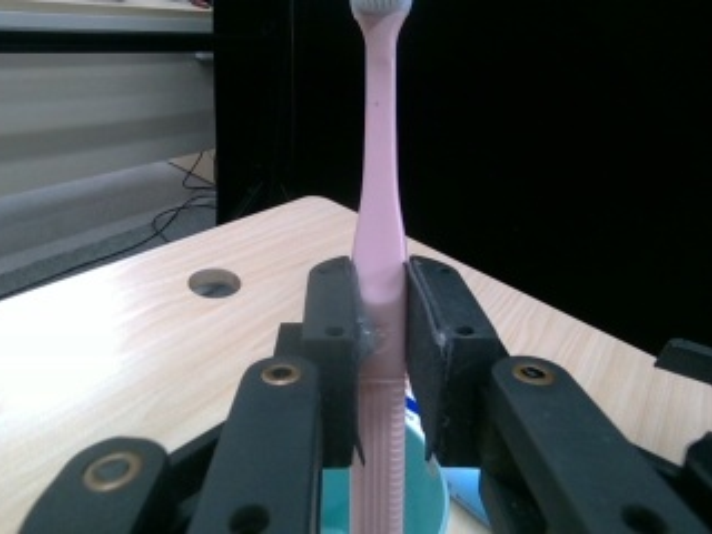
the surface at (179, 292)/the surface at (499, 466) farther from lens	The surface at (179, 292)
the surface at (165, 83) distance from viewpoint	151.6 centimeters
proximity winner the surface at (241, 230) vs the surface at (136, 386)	The surface at (136, 386)
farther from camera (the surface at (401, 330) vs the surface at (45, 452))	The surface at (45, 452)
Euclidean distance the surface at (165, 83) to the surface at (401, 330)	166.0 centimeters
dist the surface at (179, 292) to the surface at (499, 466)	40.3 centimeters
